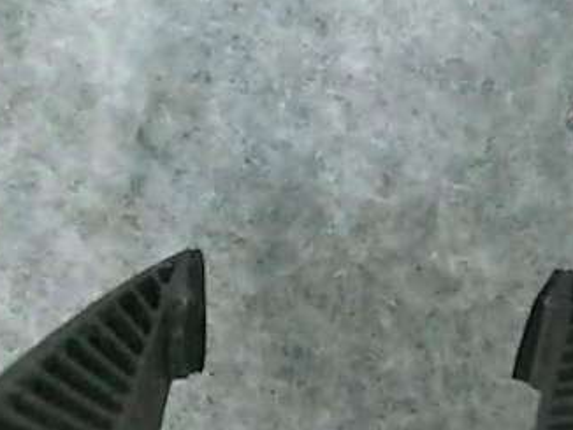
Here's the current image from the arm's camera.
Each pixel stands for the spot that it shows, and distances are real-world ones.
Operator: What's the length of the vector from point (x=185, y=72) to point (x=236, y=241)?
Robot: 4 cm
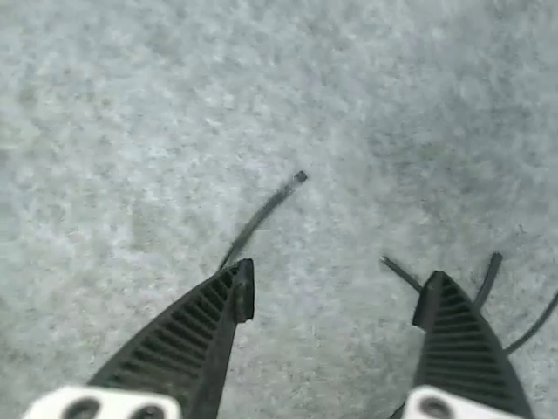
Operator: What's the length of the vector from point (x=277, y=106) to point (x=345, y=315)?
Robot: 13 cm
